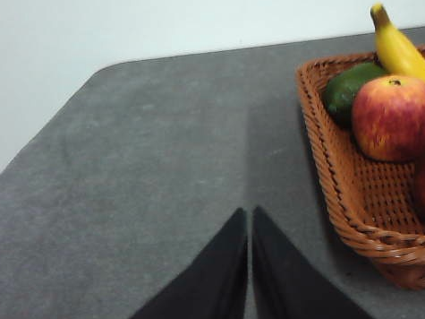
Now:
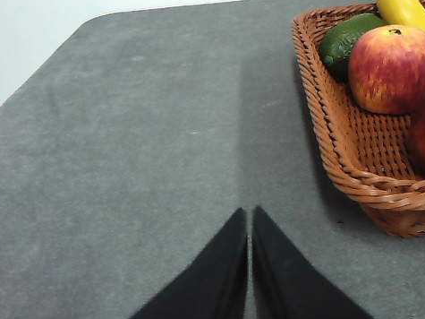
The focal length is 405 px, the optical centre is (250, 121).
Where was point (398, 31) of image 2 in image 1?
[398, 82]
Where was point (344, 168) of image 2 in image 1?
[349, 222]
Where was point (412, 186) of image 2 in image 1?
[416, 241]
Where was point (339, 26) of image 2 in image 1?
[341, 75]
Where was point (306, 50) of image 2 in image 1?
[310, 100]
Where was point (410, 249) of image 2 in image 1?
[419, 302]
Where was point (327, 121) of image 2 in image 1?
[332, 173]
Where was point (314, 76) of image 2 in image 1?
[318, 126]
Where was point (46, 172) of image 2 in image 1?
[59, 224]
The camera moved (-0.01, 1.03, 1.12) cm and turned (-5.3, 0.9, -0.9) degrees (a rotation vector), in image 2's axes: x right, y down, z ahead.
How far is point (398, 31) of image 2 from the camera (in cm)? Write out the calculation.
In image 1: (398, 82)
Lens distortion: small
Without the rotation = (398, 82) rotated by (5.3, -0.9, 0.9) degrees = (394, 46)
Shift in y = 46 - 31 = 15 px
Pixels from centre = 46 - 121 = -75 px
Depth = (focal length * move down - pixels from centre * move ahead) / shift = (405 * 1.03 - (-75) * 1.12) / 15 = (417.15 - (-84)) / 15 = 501.15 / 15 = 33.4 cm
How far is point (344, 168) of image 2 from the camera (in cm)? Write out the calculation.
In image 1: (349, 222)
Lens distortion: small
Without the rotation = (349, 222) rotated by (5.3, -0.9, 0.9) degrees = (339, 184)
Shift in y = 184 - 168 = 16 px
Pixels from centre = 184 - 121 = 63 px
Depth = (focal length * move down - pixels from centre * move ahead) / shift = (405 * 1.03 - 63 * 1.12) / 16 = (417.15 - 70.56) / 16 = 346.59 / 16 = 21.7 cm
